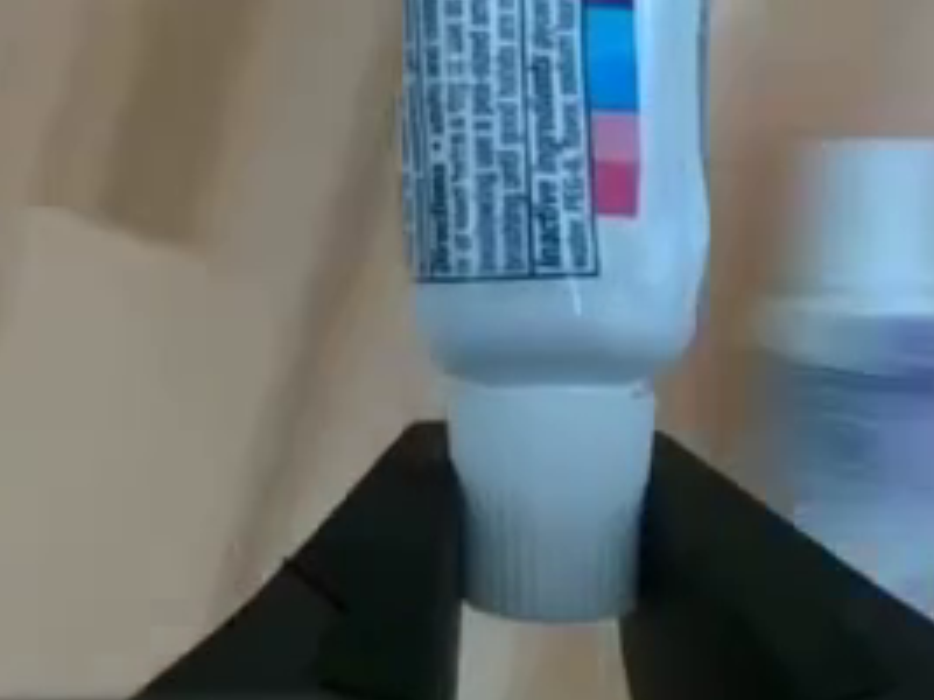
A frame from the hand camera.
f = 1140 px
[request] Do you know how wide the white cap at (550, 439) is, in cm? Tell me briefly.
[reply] The white cap at (550, 439): about 1.4 cm.
